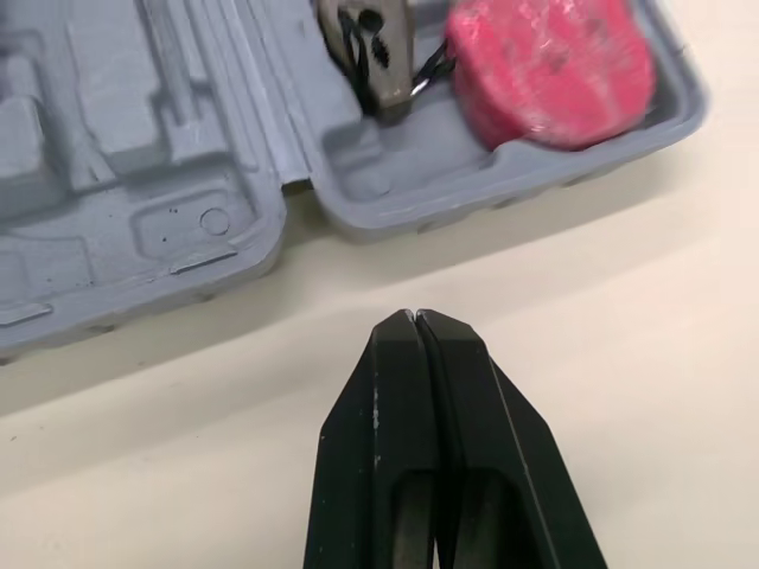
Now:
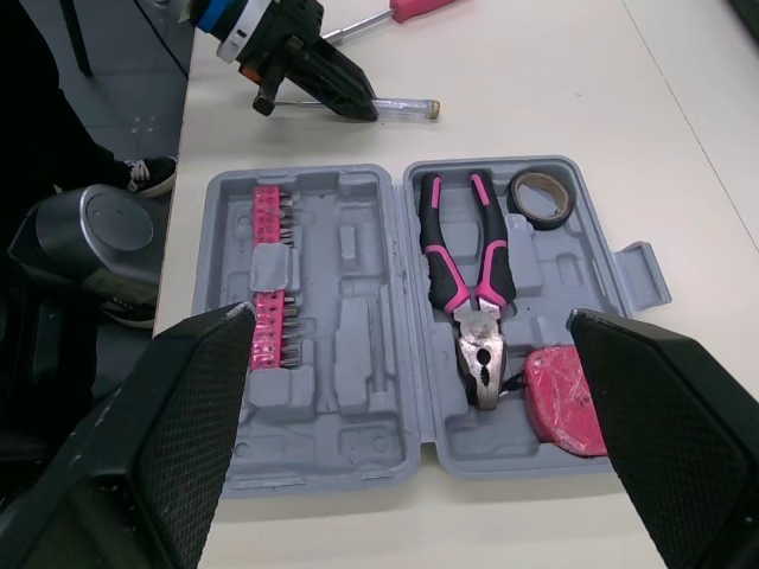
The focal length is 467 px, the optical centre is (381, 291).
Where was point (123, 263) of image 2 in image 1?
out of view
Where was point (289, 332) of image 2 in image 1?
out of view
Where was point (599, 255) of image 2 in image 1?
out of view
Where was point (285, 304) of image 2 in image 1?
out of view
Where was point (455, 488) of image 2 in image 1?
[369, 258]
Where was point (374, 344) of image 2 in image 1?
[158, 43]
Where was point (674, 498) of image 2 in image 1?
on the gripper
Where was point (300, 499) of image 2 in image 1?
[78, 351]
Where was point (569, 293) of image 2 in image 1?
out of view
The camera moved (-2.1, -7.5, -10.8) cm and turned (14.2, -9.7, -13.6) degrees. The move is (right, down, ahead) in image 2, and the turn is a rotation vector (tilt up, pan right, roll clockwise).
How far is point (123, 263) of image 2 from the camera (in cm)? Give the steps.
In image 1: out of view, so can't triangulate
Estimated depth ≈ 37.6 cm
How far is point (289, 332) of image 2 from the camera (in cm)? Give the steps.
In image 1: out of view, so can't triangulate
Estimated depth ≈ 25.8 cm
